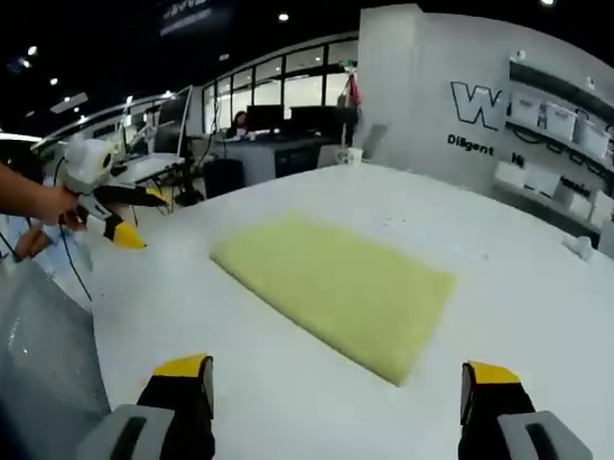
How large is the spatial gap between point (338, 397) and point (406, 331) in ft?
0.37

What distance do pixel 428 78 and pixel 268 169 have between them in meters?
2.03

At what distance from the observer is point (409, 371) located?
0.20 meters

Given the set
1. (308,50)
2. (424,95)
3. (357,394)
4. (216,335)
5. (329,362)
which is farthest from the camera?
(308,50)

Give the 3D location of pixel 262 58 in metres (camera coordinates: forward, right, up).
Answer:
(3.935, -1.008, 3.581)

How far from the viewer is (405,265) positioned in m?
0.36

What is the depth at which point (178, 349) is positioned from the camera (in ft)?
0.73

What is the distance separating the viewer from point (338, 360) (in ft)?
0.71

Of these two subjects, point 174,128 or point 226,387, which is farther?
point 174,128

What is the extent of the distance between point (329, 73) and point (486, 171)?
2.81 metres

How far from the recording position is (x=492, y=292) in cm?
28.7

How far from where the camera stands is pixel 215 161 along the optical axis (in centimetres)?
258.3

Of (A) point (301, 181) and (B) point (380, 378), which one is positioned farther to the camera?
(A) point (301, 181)

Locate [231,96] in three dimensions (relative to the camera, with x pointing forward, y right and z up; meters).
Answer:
(5.067, -1.948, 3.358)

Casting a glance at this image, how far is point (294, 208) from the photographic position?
1.924ft

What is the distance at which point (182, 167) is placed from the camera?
686 millimetres

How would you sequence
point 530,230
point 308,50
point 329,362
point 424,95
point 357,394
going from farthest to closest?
point 308,50 → point 424,95 → point 530,230 → point 329,362 → point 357,394

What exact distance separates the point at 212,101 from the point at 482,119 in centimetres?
612.4

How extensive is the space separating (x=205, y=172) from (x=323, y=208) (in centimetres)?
251.0

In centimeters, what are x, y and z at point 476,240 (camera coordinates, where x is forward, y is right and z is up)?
(44.2, 38.5, -1.4)

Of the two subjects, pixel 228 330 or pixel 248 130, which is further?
pixel 248 130

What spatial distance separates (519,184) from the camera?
1343 millimetres

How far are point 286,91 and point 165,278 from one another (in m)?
4.56
